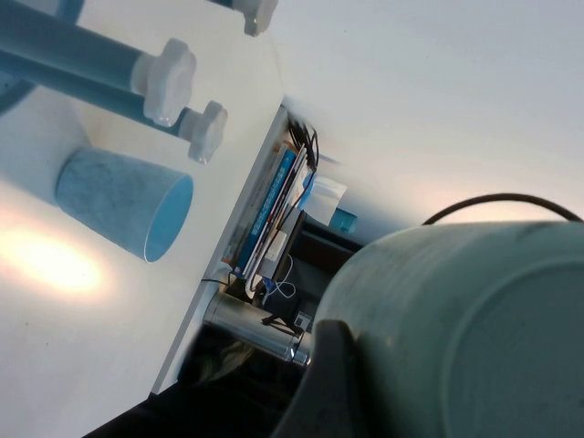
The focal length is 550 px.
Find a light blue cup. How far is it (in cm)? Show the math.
Pixel: (130, 200)
Endpoints: (64, 166), (181, 225)
Apparent size = √((181 - 64)² + (225 - 166)²) = 131 px
Actual size ≈ 7.4 cm
Distance from the camera = focal length × actual size / apparent size = 550 × 7.4 / 131 = 31.1 cm
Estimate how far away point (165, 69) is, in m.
0.17
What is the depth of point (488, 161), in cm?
54.5
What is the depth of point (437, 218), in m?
0.73
